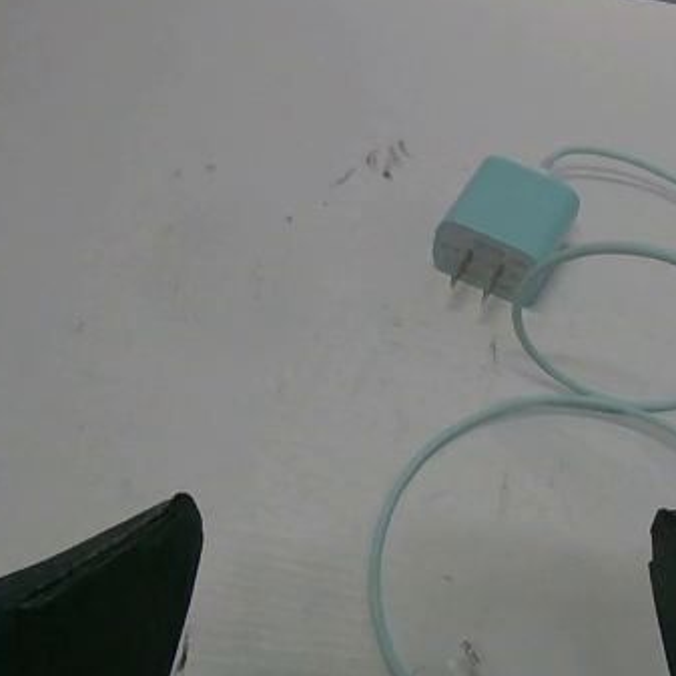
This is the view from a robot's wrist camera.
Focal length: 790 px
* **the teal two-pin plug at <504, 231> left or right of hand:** Right
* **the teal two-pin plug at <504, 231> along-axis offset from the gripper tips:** 150 mm
